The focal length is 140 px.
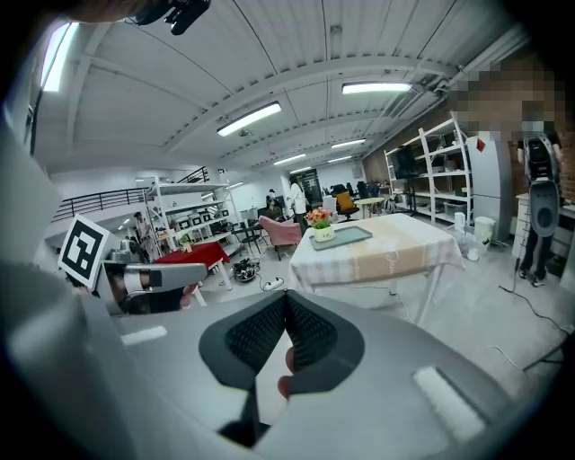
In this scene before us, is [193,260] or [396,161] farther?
[396,161]

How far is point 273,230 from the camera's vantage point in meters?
2.490

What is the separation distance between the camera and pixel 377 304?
1.051m

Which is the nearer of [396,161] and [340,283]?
[340,283]

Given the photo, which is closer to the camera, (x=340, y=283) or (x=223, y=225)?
(x=340, y=283)

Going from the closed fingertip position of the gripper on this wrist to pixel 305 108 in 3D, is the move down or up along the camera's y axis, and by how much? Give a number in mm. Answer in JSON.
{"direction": "up", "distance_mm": 2600}

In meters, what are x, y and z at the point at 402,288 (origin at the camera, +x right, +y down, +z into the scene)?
(1.174, 0.653, 1.087)

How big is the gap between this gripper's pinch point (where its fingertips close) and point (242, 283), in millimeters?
2232

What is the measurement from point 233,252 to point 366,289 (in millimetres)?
3049

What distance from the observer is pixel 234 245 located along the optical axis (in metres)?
3.714

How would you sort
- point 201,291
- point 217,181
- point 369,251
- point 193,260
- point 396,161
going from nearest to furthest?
point 369,251
point 193,260
point 201,291
point 396,161
point 217,181

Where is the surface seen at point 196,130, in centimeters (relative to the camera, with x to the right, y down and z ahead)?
(-165.3, -171.3, 189.0)

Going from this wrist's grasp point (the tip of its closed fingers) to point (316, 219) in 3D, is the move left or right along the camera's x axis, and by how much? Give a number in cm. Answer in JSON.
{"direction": "right", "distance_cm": 17.3}

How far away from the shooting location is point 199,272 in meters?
0.156

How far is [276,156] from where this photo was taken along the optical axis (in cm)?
540.4

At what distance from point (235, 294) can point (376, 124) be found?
5801 millimetres

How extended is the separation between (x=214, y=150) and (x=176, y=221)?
238.5 centimetres

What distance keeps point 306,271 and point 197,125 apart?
286.7 cm

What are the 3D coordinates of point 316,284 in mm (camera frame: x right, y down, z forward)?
(144, 296, 646)

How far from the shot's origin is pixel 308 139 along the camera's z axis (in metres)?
4.282

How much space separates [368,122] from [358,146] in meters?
1.804

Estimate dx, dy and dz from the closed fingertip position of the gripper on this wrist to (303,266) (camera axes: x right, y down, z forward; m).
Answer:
(0.079, 0.139, 0.516)

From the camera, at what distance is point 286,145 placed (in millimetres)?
4387

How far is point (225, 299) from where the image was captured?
1676mm

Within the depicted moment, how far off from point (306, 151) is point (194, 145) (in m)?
4.073

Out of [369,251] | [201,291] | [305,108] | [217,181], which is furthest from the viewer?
[217,181]

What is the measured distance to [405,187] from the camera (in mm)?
3012
